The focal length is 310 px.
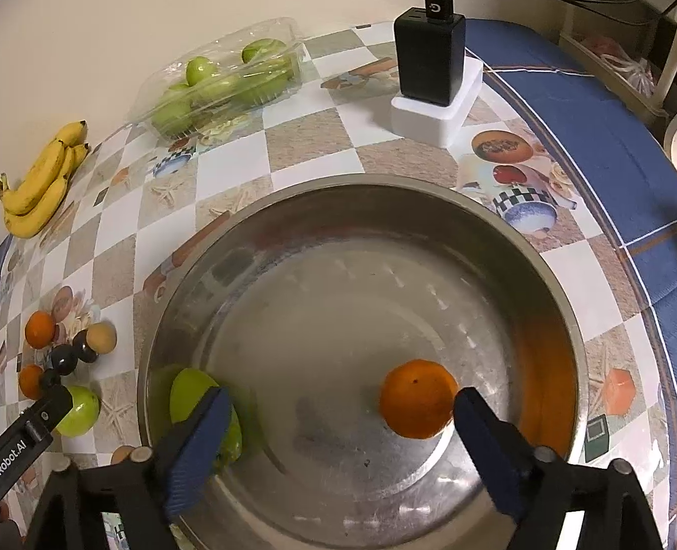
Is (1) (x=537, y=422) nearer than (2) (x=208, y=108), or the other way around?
(1) (x=537, y=422)

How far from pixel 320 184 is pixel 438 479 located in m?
0.173

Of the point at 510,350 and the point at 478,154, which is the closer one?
the point at 510,350

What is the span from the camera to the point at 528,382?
0.132 m

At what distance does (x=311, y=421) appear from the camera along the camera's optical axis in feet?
0.498

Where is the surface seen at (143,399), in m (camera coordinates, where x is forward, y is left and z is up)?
(0.140, 0.111, -0.067)

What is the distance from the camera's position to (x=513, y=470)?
5.7 centimetres

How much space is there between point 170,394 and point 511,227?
8.03 inches

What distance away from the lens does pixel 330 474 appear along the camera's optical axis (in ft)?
0.454

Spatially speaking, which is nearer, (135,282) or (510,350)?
(510,350)

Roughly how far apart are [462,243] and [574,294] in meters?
0.082

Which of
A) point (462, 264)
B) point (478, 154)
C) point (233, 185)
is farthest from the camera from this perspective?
point (233, 185)

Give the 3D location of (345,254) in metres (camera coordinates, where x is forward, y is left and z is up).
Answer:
(0.184, -0.004, 0.012)

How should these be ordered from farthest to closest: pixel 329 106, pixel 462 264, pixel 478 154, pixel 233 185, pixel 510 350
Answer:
1. pixel 329 106
2. pixel 233 185
3. pixel 478 154
4. pixel 462 264
5. pixel 510 350

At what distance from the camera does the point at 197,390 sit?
141mm

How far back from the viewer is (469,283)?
162 millimetres

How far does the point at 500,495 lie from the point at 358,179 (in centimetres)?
16.0

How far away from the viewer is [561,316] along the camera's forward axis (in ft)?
0.390

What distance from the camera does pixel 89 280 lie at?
232mm

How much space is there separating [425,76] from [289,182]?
12.4 centimetres

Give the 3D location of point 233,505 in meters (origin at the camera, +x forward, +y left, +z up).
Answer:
(0.132, 0.061, -0.128)

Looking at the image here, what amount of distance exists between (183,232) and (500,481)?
0.248 metres

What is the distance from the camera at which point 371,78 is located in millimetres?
262
